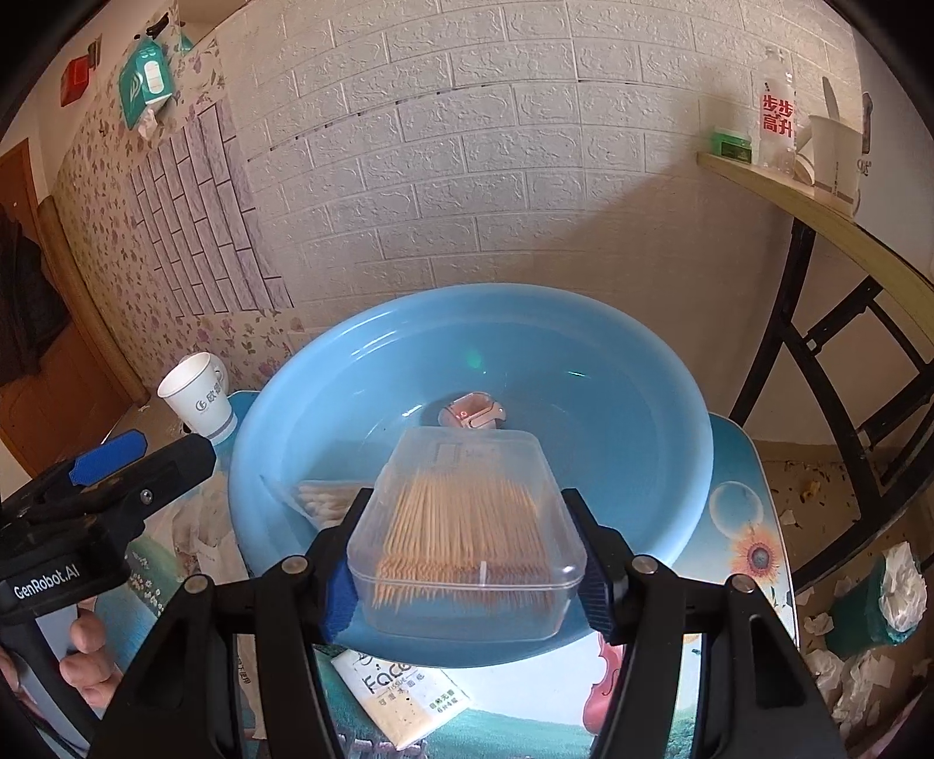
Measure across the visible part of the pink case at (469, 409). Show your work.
Real span ≈ 4.8 cm
Edge pixels: (442, 408), (506, 411)
Apparent span = √((506 − 442)² + (411 − 408)²) = 64 px
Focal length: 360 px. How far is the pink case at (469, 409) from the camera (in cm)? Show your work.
Distance = focal length × real span ÷ apparent span = 360 × 4.8 ÷ 64 = 27.0 cm
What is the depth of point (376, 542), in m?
0.096
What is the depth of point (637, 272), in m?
0.553
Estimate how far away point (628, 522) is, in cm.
14.1
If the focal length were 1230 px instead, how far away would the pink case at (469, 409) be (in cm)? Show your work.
Distance = focal length × real span ÷ apparent span = 1230 × 4.8 ÷ 64 = 92.2 cm
